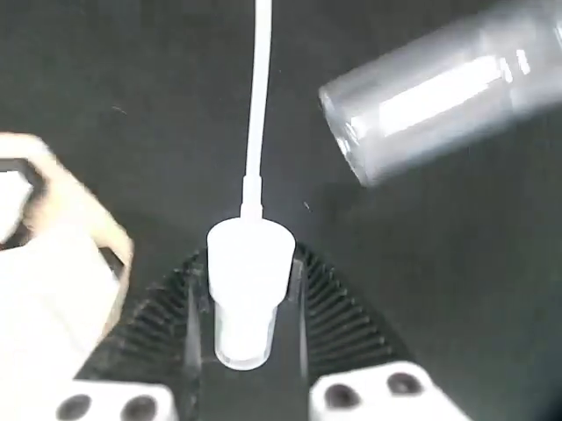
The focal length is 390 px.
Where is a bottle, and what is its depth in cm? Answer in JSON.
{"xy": [440, 93], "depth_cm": 19.0}
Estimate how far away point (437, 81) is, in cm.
18.8
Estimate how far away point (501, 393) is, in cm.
27.6
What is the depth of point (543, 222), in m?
0.23
